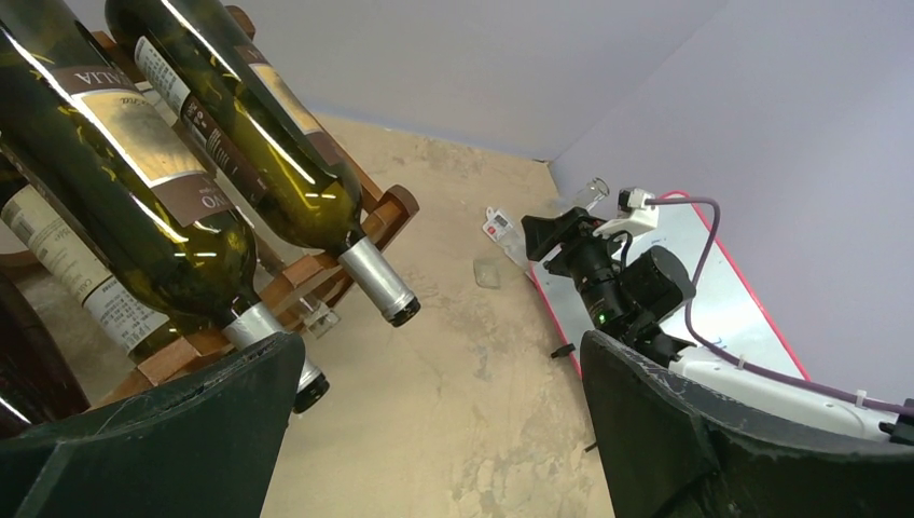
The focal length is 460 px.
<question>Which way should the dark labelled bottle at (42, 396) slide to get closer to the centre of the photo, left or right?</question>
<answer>Right</answer>
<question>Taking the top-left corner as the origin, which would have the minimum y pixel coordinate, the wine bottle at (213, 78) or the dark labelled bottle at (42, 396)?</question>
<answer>The wine bottle</answer>
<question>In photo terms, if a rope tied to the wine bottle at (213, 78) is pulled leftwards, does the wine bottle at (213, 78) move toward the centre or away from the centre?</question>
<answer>Away from the centre</answer>
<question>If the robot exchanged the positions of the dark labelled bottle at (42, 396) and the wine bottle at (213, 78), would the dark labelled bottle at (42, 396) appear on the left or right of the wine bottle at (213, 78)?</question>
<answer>Right</answer>
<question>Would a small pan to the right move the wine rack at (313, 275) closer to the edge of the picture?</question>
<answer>Yes</answer>
